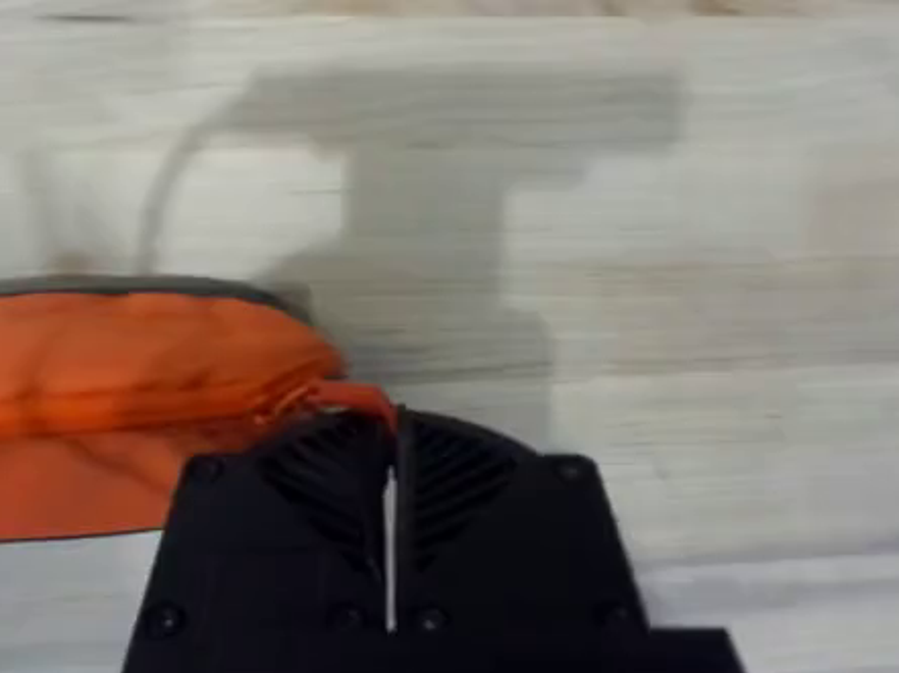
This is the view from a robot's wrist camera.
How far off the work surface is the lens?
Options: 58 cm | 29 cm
29 cm
